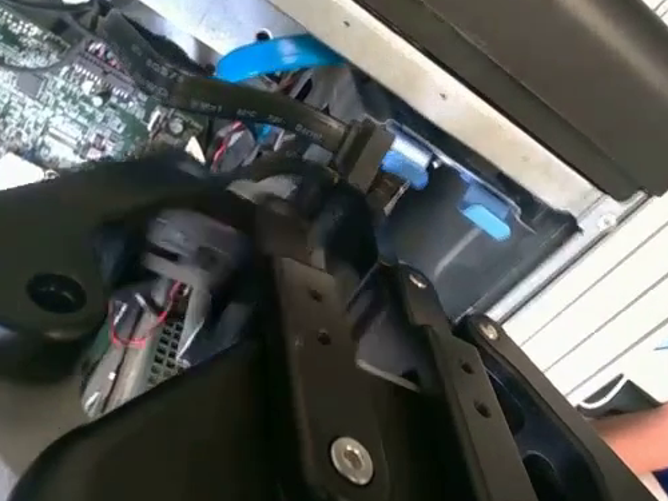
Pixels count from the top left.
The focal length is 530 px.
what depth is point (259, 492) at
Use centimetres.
6.6 centimetres

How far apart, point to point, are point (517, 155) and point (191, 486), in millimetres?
110 millimetres

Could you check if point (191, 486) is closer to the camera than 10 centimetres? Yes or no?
Yes

